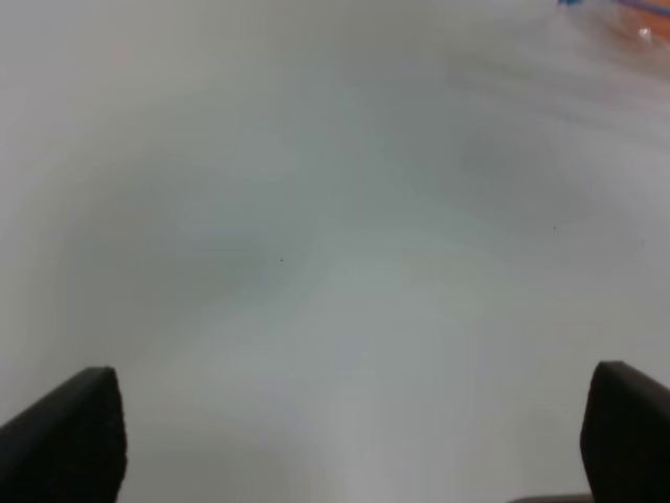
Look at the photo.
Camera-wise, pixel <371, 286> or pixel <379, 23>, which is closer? Pixel <371, 286>
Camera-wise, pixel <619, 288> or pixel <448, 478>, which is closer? Pixel <448, 478>
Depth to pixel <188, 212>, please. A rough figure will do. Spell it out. Fifty centimetres
